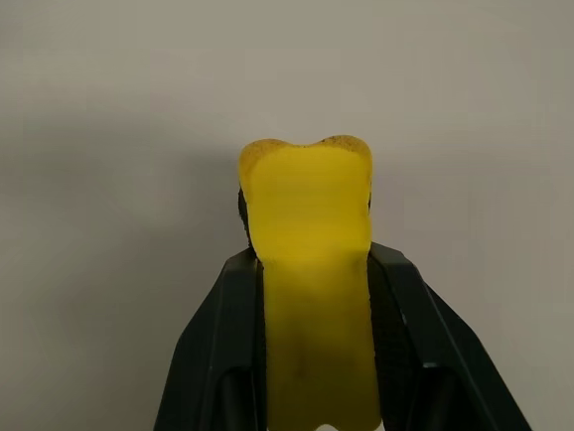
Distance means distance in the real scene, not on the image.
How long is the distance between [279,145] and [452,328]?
0.054 meters

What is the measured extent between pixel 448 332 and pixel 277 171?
0.158ft

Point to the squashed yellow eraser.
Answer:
[312, 294]

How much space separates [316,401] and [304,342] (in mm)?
12

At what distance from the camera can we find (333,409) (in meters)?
0.077

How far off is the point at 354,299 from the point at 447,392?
1.02 inches

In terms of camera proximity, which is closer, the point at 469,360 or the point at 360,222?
the point at 469,360

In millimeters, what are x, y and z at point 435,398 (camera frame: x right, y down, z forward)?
(24, 29, 63)

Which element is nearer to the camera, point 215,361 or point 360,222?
point 215,361

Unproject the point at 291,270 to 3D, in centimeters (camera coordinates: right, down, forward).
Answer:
(0.1, 1.2, 8.3)

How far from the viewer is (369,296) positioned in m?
0.084

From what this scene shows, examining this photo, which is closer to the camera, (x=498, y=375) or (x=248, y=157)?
(x=498, y=375)

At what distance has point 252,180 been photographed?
90 mm

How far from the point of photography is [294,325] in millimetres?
80

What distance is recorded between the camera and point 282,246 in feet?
0.276

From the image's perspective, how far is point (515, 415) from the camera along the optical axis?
0.057 metres

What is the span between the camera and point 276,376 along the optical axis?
0.076m

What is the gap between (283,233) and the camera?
0.278 ft
